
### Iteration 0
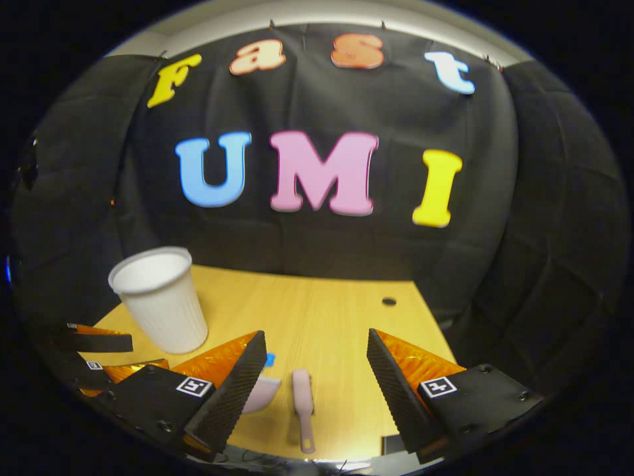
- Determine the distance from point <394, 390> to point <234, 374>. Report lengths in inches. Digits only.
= 3.3

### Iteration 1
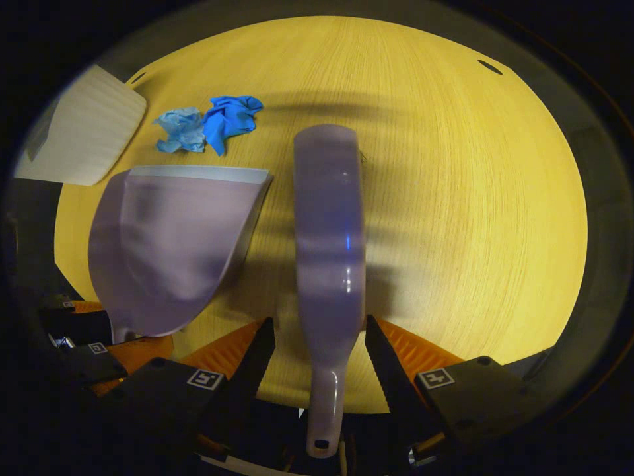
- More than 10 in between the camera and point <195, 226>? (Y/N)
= N
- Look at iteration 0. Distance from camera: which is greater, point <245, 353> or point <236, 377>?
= point <245, 353>

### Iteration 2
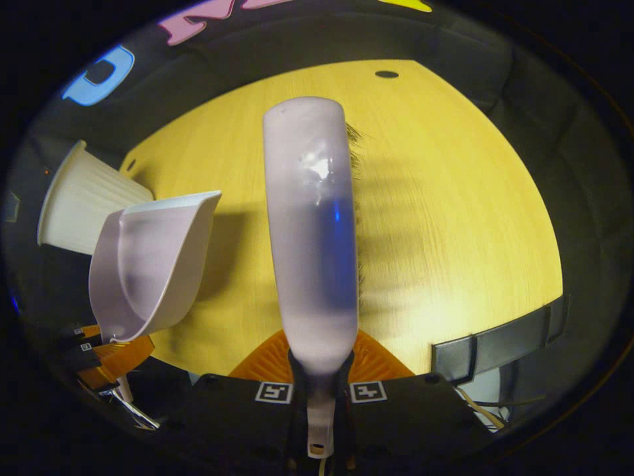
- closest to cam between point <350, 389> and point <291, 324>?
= point <350, 389>
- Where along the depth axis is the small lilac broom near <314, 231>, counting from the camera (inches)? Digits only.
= 3.3
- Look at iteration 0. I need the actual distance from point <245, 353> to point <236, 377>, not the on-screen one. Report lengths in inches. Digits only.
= 1.0
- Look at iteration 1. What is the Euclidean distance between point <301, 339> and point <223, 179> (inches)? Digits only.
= 7.0
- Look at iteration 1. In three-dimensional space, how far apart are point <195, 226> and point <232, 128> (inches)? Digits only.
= 4.5
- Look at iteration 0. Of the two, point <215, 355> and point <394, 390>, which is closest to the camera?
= point <394, 390>
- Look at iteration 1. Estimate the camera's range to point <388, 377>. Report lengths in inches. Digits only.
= 2.8
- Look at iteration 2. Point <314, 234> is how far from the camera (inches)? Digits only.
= 3.3
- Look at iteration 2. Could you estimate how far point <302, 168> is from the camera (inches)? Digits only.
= 3.2
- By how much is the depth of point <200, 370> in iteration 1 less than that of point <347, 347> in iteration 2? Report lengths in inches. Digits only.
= 1.4
